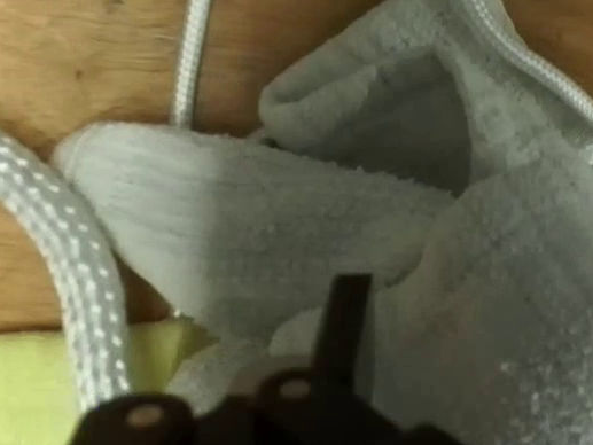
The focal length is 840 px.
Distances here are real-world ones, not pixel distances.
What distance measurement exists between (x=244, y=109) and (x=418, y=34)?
0.052m

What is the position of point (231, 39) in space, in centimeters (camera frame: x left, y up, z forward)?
(1.7, 5.0, 23.5)

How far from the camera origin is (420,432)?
9.8 centimetres

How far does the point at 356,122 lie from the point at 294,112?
0.052ft

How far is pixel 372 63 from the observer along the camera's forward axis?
0.710 feet

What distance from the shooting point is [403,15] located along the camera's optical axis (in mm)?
230

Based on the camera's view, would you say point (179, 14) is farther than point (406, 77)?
Yes

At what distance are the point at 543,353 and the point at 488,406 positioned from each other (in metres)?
0.016

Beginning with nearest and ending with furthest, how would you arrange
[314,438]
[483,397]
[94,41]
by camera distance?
[314,438], [483,397], [94,41]

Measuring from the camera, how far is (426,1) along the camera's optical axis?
230 millimetres

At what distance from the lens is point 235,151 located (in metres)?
0.219

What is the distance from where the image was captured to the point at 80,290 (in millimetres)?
223

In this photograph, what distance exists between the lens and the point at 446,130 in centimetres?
21.5

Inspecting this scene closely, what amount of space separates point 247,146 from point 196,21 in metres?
0.039

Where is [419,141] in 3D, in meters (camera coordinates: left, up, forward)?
(-0.032, 0.021, 0.218)

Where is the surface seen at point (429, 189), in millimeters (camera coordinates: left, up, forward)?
(-34, 8, 213)

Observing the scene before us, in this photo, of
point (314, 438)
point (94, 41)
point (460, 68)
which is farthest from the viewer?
point (94, 41)

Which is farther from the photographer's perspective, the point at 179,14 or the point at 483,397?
the point at 179,14

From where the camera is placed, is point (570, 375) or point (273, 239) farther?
point (273, 239)

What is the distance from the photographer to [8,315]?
243 mm

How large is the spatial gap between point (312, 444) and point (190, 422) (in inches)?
0.68

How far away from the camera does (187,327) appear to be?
0.778 feet

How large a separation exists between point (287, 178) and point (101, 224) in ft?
0.164
